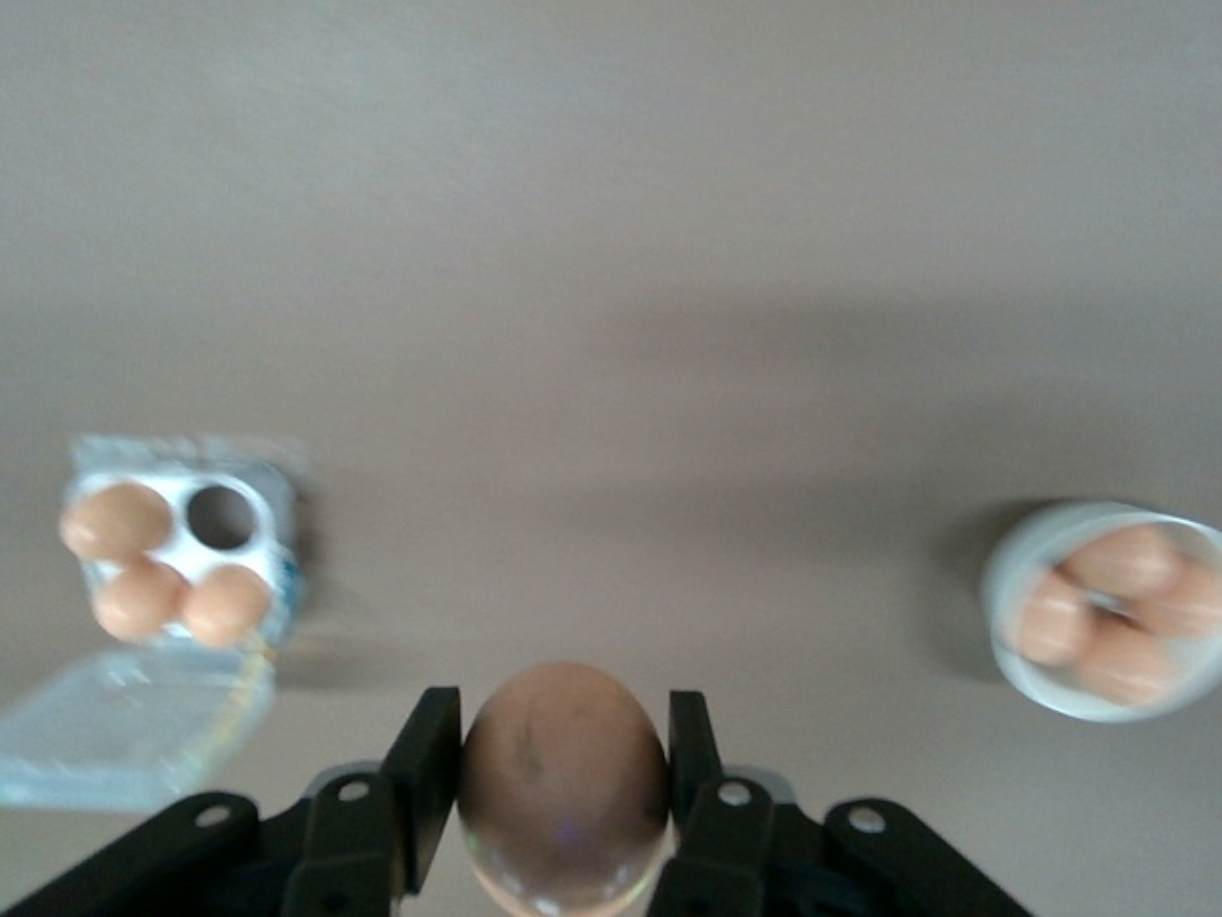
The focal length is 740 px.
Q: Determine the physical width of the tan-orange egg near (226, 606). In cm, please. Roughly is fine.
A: 5 cm
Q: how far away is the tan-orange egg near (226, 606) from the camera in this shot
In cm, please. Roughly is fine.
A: 38 cm
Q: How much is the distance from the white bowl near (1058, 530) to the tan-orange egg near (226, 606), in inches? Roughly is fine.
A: 17 in
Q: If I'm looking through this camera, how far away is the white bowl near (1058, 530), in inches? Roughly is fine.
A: 14 in
